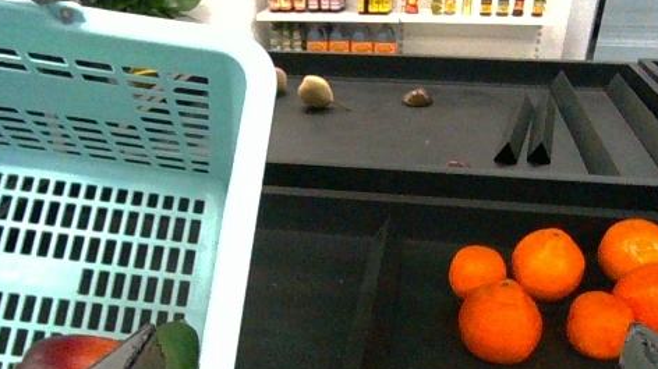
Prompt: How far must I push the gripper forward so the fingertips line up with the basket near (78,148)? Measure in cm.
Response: 33.8 centimetres

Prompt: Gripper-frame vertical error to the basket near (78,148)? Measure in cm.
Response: down: 10.8 centimetres

